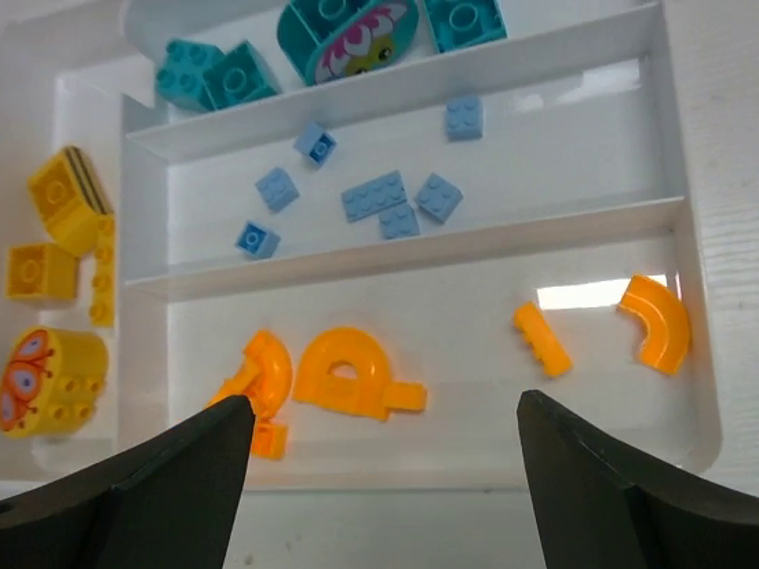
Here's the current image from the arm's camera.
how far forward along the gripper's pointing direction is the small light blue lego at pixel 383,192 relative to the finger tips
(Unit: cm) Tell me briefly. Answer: I'd say 14 centimetres.
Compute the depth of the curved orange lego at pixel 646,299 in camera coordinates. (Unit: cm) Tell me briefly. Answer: 22 centimetres.
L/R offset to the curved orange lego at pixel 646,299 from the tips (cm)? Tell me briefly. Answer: Maybe 11 centimetres right.
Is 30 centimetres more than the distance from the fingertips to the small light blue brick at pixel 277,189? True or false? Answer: True.
